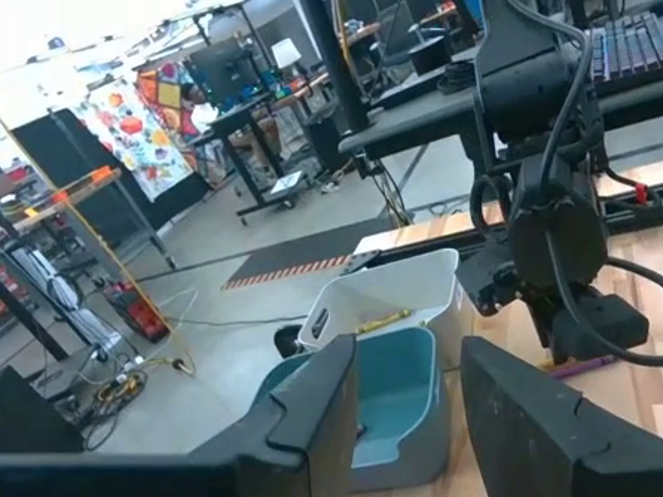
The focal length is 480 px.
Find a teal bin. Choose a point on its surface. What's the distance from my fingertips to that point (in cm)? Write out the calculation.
Where the fingertips would meet: pixel (411, 356), depth ≈ 11.0 cm
Teal bin: pixel (400, 454), depth ≈ 39.4 cm
Ahead = object depth − fingertip depth = 39.4 − 11.0 = 28.4 cm
Right of the fingertips ≈ 1.7 cm
Down from the fingertips ≈ 13.0 cm
Total distance = √(ahead² + right² + down²) = √(28.4² + 1.7² + 13.0²) = 31.3 cm
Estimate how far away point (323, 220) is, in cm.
377.4
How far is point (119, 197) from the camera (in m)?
4.356
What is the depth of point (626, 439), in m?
0.062
